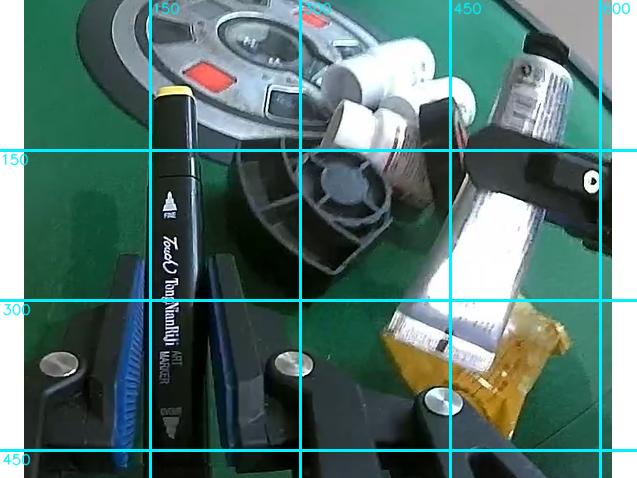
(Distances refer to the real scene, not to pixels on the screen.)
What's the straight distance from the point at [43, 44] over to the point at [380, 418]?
Somewhere around 9.3 inches.
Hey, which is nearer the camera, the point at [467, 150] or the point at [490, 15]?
The point at [467, 150], it seems.
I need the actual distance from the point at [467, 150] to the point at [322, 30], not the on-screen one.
It's about 8.3 inches.
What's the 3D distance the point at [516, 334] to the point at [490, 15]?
About 17.7 inches apart.
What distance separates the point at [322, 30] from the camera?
Its depth is about 12.4 inches.
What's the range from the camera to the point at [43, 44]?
Looks like 8.2 inches.
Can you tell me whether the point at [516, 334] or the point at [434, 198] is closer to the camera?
The point at [516, 334] is the nearer one.
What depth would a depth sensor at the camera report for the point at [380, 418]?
Roughly 3.2 inches from the viewpoint.
